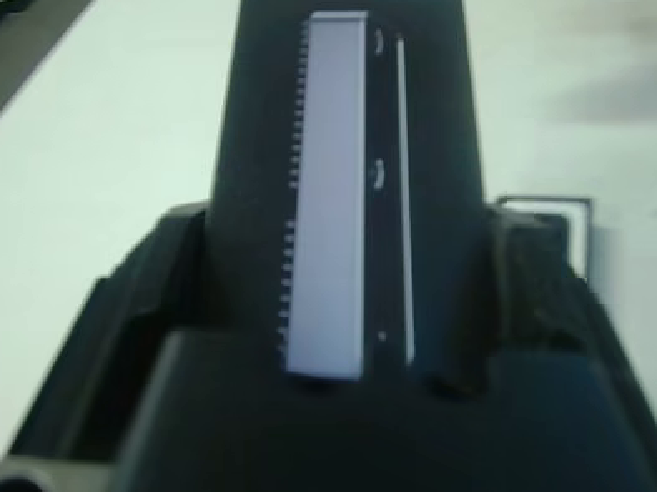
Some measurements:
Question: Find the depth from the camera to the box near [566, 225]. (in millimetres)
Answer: Seen from the camera, the box near [566, 225] lies at a depth of 245mm.

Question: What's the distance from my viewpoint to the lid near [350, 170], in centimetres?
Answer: The camera sees the lid near [350, 170] at a depth of 9.9cm.

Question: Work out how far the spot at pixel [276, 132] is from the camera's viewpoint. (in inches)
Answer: The camera is separated from the spot at pixel [276, 132] by 4.1in.

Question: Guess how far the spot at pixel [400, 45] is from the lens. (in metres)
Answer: The range from the camera to the spot at pixel [400, 45] is 0.113m.

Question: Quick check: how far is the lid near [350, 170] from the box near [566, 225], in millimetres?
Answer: The straight-line distance between the lid near [350, 170] and the box near [566, 225] is 187mm.

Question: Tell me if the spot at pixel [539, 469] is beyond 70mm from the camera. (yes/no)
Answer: No.

